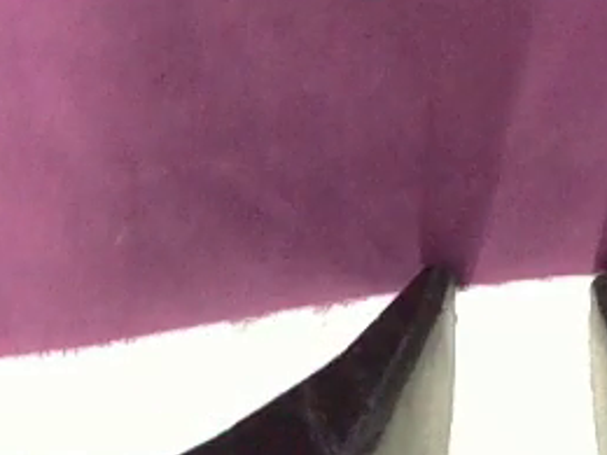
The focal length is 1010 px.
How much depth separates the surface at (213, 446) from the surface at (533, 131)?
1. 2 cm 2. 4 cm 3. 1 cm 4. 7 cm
2. 4 cm
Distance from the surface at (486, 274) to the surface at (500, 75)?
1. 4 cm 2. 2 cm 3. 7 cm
1. 4 cm
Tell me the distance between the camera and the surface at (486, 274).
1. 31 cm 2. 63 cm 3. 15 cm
3. 15 cm
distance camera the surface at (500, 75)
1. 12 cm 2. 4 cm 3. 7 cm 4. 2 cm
1. 12 cm
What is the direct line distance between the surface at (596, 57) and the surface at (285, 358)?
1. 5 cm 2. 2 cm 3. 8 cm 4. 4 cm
3. 8 cm
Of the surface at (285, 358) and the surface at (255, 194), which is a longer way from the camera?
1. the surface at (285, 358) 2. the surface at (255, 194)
1. the surface at (285, 358)
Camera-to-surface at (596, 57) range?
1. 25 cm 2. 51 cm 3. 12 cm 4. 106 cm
3. 12 cm
